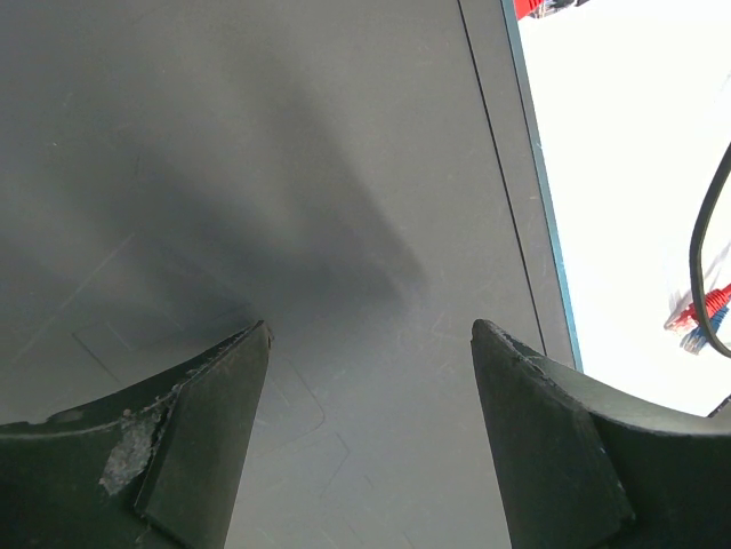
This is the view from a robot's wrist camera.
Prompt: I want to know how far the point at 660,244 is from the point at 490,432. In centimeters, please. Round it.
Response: about 21 cm

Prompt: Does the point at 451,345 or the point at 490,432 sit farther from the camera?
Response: the point at 451,345

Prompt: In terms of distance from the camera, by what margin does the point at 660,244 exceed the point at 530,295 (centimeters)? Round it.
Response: about 7 cm

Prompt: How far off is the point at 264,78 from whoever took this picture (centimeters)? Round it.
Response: about 13 cm

